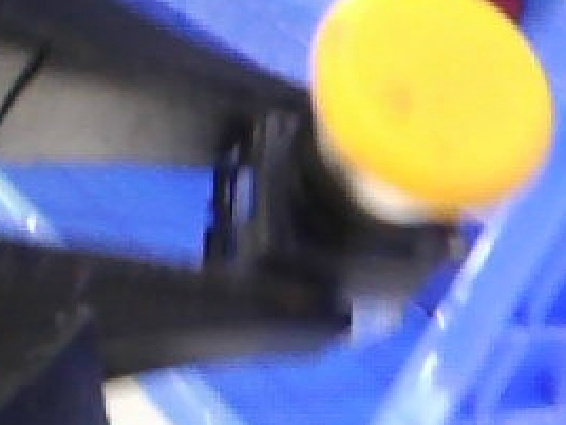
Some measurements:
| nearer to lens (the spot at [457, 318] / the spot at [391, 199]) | The spot at [391, 199]. |
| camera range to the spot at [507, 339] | 23cm. |
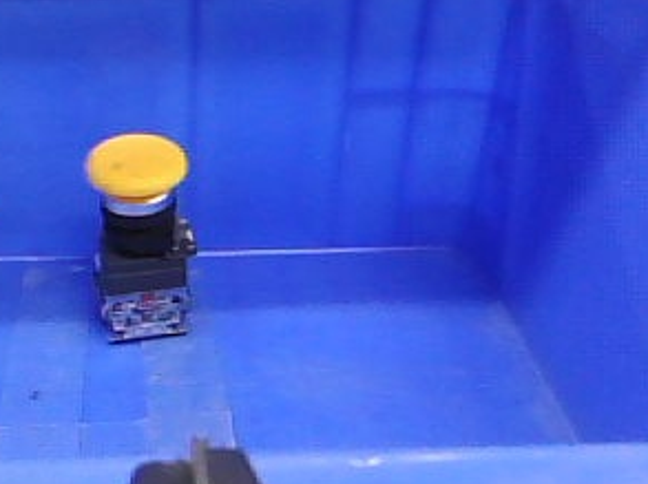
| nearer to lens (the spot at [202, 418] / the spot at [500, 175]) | The spot at [202, 418]. |
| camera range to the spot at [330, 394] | 41cm. |
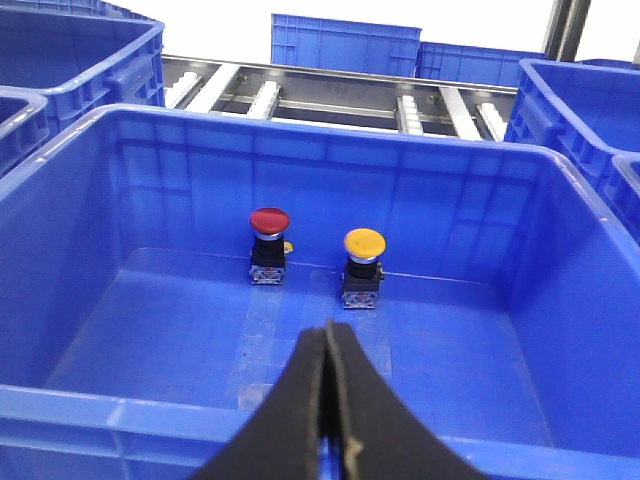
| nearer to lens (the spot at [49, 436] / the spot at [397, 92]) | The spot at [49, 436]. |
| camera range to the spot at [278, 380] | 9cm. |
